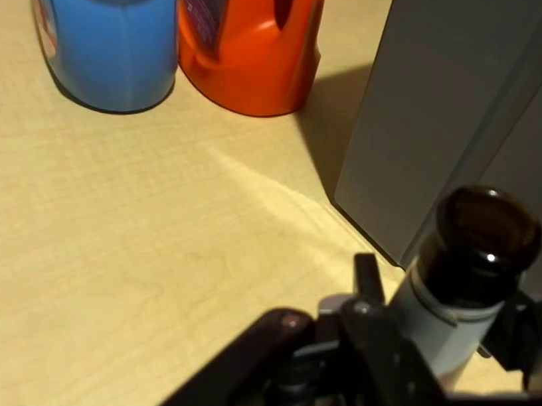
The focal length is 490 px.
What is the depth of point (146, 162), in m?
0.412
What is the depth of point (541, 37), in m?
0.245
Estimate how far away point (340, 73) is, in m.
0.581
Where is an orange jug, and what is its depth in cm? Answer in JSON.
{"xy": [247, 29], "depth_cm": 43.7}
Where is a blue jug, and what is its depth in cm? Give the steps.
Position in the image: (108, 32)
Opposite edges: (43, 51), (176, 51)
Apparent size = 176 − 43 = 133 px
True size ≈ 11.0 cm
Depth = focal length × true size ÷ apparent size = 490 × 11.0 ÷ 133 = 40.5 cm
